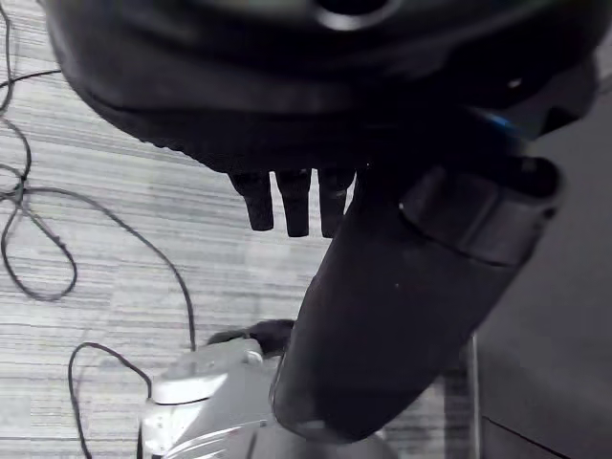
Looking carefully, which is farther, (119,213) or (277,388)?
(119,213)

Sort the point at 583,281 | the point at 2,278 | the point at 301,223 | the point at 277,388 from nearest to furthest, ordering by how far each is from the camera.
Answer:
the point at 277,388, the point at 301,223, the point at 583,281, the point at 2,278

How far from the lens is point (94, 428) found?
0.47 meters

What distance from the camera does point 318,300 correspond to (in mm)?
68

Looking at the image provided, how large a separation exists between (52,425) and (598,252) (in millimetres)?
772

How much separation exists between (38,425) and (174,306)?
0.875 ft

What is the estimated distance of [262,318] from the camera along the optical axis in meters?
0.56

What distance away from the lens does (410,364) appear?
0.07m

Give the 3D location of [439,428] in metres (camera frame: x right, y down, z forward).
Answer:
(0.218, 0.344, 0.528)

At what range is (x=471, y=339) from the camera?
1.322 ft

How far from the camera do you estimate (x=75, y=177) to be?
0.50 m

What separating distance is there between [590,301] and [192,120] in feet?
1.20

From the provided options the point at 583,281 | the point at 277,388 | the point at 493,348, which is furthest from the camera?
the point at 493,348

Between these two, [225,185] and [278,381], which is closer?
[278,381]

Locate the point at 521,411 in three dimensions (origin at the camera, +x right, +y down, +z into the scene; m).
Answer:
(0.225, 0.191, 0.321)

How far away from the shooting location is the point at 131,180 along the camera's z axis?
524mm

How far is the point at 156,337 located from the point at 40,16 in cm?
62.0

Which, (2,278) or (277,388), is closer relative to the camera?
(277,388)

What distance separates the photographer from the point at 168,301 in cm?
52.0

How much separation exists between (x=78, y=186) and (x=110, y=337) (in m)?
0.27

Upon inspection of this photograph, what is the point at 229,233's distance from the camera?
56.1 cm

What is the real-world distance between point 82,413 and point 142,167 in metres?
0.43

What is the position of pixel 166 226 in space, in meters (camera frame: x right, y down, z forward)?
(-0.281, -0.026, 0.532)
